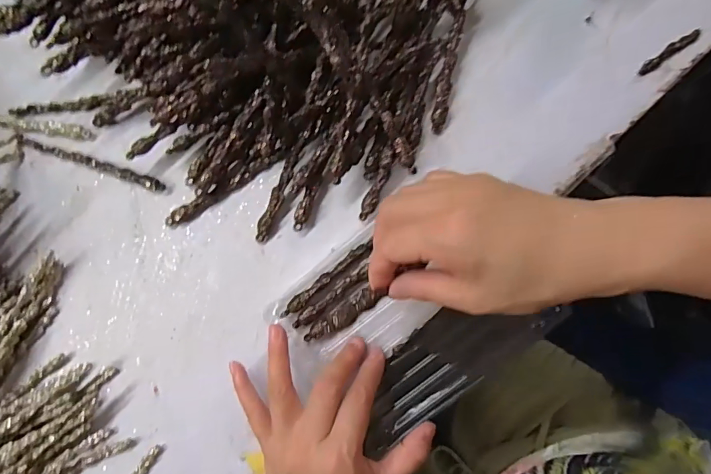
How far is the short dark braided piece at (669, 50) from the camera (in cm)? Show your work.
Endpoints: (637, 74), (700, 30)
Real size ≈ 5.9 cm
Apparent size = √((700 − 637)² + (74 − 30)²) = 77 px
Focal length ≈ 450 px
Depth = focal length × real size ÷ apparent size = 450 × 5.9 ÷ 77 = 34.5 cm
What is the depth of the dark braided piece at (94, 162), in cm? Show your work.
Endpoints: (23, 141), (166, 189)
Real size ≈ 13.3 cm
Apparent size = √((166 − 23)² + (189 − 141)²) = 151 px
Depth = focal length × real size ÷ apparent size = 450 × 13.3 ÷ 151 = 39.6 cm
